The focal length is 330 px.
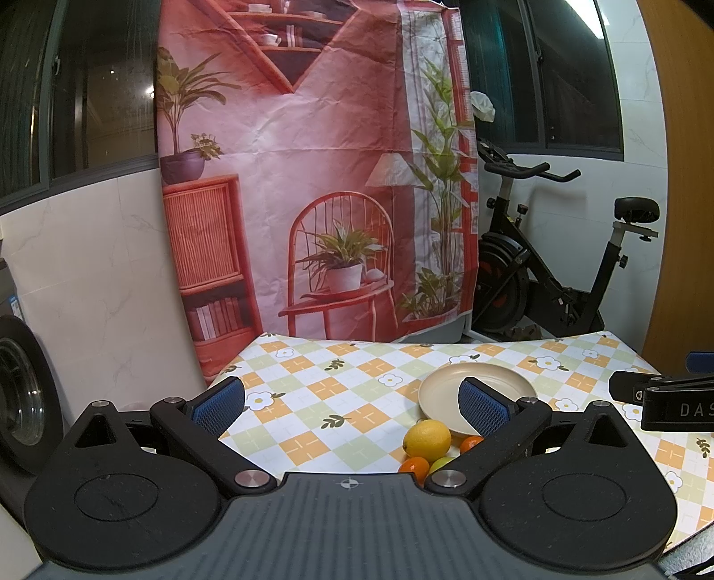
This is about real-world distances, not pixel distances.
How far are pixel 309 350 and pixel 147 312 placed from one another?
2.411 feet

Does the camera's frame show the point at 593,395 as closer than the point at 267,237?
Yes

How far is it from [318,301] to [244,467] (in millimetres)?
1045

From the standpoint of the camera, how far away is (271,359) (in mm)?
696

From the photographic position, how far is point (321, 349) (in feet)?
2.40

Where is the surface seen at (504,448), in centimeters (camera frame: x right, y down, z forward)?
(3.7, 3.5, 6.9)

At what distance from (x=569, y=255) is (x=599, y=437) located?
5.555 feet

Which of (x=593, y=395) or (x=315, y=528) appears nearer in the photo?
(x=315, y=528)

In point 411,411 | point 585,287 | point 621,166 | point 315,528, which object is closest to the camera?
point 315,528

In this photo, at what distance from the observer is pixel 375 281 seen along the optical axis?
1.22 metres

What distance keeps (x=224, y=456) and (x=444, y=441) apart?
37.7 cm

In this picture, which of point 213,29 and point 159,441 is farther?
point 213,29

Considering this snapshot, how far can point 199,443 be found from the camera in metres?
0.07

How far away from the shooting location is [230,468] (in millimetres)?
63

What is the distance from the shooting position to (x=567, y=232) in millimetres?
1384

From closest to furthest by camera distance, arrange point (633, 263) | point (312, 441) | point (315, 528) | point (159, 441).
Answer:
1. point (315, 528)
2. point (159, 441)
3. point (312, 441)
4. point (633, 263)

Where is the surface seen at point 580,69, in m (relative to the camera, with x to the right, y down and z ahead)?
(1.176, -1.181, 1.073)

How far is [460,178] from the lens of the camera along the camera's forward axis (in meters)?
1.32

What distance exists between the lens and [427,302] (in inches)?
54.85

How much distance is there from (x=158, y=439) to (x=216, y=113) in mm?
931

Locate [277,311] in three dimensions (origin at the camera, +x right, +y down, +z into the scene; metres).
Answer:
(-0.227, 0.029, 1.032)

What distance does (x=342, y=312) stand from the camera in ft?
3.84

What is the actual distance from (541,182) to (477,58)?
1026 millimetres
